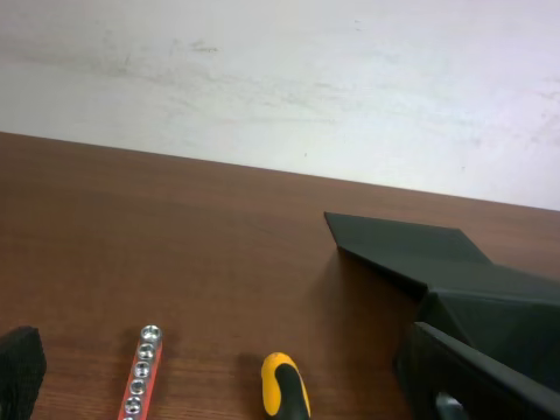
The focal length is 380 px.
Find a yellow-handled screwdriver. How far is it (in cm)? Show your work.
Position in the image: (285, 391)
Opposite edges: (262, 387), (304, 385)
Size in the image = sqrt((304 - 262)**2 + (387 - 385)**2) = 42 px
Physical size ~ 2.8 cm
Distance = focal length * physical size / size in the image = 380 * 2.8 / 42 = 25.3 cm
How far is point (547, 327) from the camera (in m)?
0.290
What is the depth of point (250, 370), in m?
0.289
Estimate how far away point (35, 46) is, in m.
0.541
